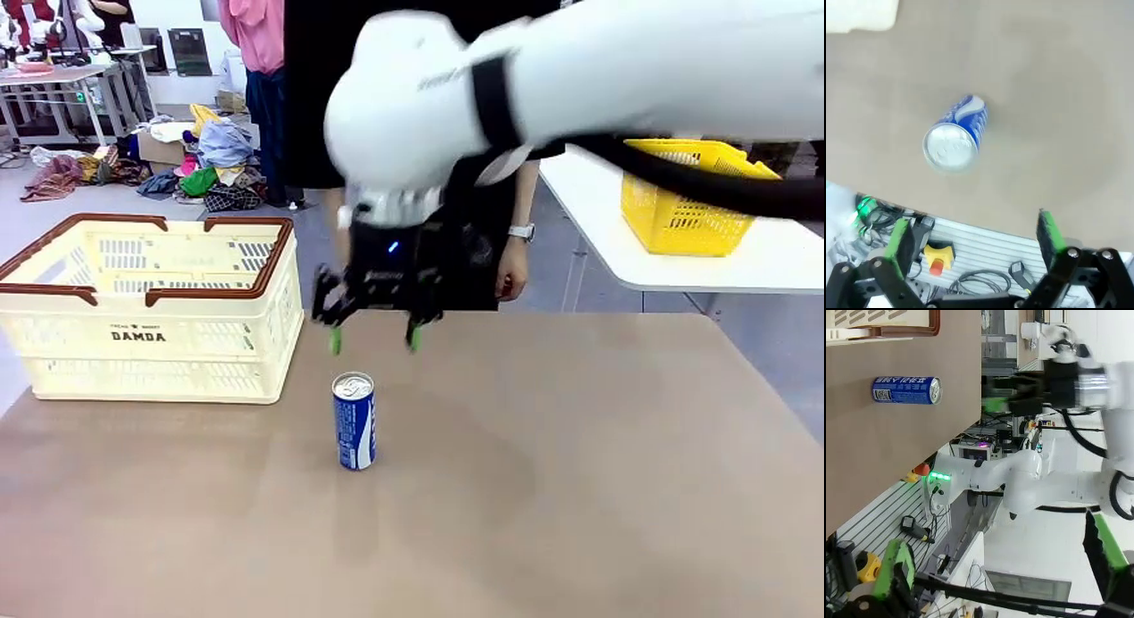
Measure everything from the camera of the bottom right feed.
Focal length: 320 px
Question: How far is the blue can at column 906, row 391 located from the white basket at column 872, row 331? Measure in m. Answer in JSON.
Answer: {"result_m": 0.315}

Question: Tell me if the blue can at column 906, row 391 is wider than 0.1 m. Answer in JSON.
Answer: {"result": false}

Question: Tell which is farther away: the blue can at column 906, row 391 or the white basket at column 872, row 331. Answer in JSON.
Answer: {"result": "blue can"}

